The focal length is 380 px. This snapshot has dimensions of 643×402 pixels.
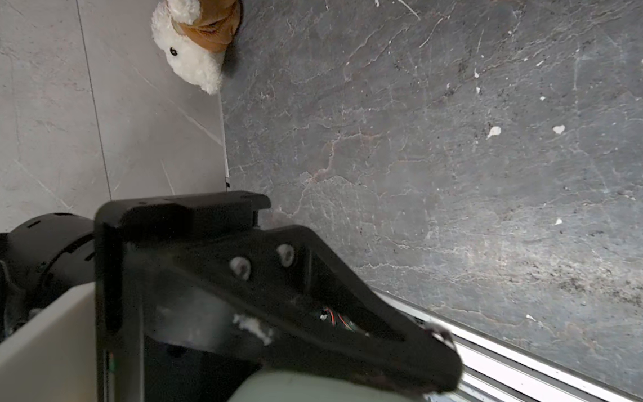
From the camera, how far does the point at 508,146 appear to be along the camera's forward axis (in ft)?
1.091

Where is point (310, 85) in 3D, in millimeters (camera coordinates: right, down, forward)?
(-14, -141, 503)

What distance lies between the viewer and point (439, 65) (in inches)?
14.41

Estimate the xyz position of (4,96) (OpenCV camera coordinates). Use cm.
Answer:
(-44.0, -13.6, 54.6)

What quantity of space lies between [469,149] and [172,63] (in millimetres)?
464

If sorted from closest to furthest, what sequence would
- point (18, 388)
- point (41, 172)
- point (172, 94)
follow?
point (18, 388) → point (41, 172) → point (172, 94)

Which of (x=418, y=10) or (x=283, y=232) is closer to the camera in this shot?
(x=283, y=232)

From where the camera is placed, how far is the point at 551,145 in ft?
1.007

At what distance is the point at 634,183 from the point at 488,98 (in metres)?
0.128

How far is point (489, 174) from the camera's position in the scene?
0.349 meters

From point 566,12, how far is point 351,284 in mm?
289

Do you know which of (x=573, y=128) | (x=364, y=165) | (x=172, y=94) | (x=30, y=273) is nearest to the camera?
(x=30, y=273)

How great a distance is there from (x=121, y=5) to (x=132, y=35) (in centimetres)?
4.2

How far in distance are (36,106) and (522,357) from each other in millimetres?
702

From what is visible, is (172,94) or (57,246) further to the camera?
(172,94)

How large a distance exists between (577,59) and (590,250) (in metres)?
0.142

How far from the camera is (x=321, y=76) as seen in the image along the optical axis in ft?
1.589

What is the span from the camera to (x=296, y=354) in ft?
0.293

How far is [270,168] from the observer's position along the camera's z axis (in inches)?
23.80

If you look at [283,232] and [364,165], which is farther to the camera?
[364,165]

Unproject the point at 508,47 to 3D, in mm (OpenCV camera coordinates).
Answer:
(159, -122, 318)

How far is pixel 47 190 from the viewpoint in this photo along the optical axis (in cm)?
59.5

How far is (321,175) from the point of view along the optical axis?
1.702 feet
